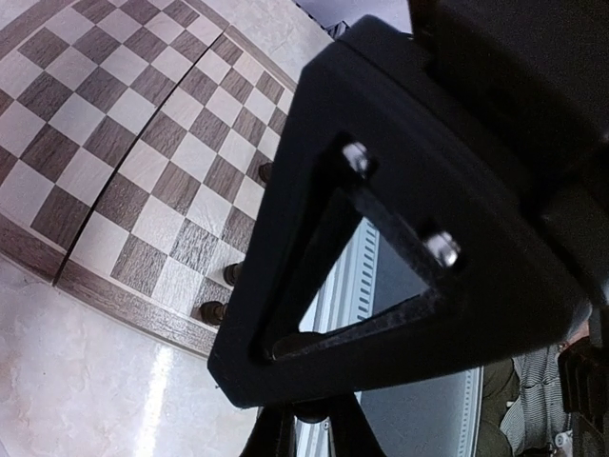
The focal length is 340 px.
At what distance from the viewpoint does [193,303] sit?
0.701ft

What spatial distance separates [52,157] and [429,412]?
542 millimetres

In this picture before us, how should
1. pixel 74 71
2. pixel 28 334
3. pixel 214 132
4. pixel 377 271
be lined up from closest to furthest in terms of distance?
pixel 28 334 → pixel 74 71 → pixel 214 132 → pixel 377 271

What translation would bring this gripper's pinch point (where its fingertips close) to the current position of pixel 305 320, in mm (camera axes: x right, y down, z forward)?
(-1, 37, 220)

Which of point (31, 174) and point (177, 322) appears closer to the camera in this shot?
point (31, 174)

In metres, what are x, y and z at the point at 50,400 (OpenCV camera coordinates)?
(-0.159, 0.107, 0.148)

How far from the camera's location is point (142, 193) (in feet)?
0.668

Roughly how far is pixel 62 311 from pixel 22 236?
2.19 inches

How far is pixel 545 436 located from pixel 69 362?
3.439 feet

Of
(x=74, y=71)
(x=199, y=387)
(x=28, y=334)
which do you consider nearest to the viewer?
(x=28, y=334)

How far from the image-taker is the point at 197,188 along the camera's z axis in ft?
0.773

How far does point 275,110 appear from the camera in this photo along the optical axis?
0.315 metres

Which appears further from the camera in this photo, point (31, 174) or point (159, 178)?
point (159, 178)

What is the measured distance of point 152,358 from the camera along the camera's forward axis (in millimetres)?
206

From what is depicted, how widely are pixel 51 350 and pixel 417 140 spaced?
8.88 inches

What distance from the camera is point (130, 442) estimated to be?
0.575ft

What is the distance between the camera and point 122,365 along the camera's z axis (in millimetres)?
189

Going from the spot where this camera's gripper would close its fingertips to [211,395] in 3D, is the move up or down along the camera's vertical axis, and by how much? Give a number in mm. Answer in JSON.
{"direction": "down", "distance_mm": 77}

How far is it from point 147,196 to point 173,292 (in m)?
0.066

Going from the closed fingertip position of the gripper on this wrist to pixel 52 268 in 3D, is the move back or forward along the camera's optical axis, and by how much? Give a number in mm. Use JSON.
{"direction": "forward", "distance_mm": 58}

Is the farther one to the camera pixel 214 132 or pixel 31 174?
pixel 214 132

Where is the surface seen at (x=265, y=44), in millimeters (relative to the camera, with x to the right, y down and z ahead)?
(-50, -226, 369)

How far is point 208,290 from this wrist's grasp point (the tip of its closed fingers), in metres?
0.147

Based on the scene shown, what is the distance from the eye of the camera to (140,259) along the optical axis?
19.3 centimetres

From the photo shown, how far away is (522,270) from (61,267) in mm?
207

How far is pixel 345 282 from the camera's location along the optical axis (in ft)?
1.197

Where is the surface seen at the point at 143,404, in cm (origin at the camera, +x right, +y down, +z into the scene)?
(-11.2, 12.0, 19.1)
